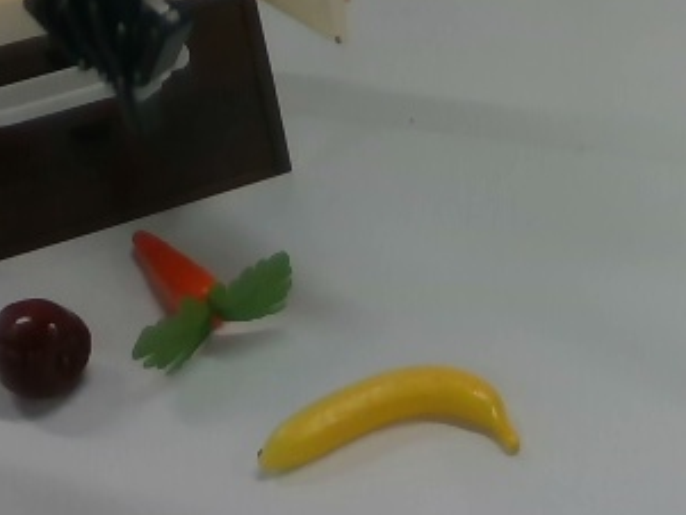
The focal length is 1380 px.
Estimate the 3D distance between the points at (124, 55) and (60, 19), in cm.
5.8
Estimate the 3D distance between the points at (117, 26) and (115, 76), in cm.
4.6
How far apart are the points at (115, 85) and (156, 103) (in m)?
0.028
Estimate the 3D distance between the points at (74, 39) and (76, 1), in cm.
4.2
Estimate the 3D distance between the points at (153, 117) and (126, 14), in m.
0.085
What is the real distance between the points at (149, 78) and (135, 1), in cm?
5.3
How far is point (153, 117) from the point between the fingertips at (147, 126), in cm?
1.7
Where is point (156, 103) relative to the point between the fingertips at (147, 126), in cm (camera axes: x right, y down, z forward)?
0.9, -1.4, -1.6
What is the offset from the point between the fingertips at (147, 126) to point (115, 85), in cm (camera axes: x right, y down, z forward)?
-1.6, -2.5, -2.2
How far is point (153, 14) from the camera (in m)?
0.822
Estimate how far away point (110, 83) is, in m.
0.877
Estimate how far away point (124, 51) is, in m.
0.853
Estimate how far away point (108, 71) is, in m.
0.871
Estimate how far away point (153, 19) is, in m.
0.825
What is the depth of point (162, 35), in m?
0.816
